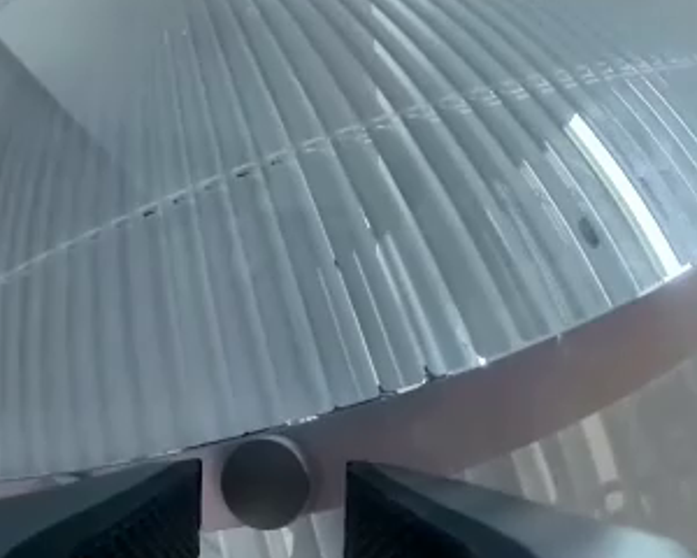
<question>Checking: how far is the spot at (558, 47) from my camera right now? No need to be exact. Spell it out.</question>
<answer>Twenty-two centimetres</answer>
<question>Which of the spot at (149, 210) and the small round metal knob is at the front, depth-wise? It may not be in the frame, in which case answer 'None'.</question>
<answer>The small round metal knob</answer>
<question>From the camera, how far is the spot at (544, 43)? No need to be exact. Spell it out.</question>
<answer>Twenty-two centimetres</answer>
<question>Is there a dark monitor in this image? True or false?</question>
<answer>False</answer>
